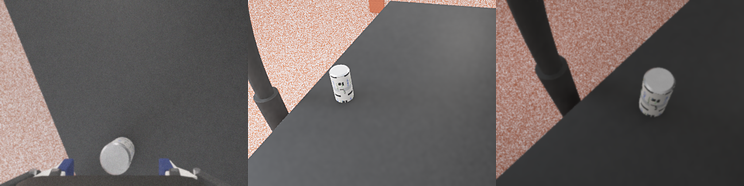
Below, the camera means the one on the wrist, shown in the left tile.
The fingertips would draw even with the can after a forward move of 23.5 centimetres.
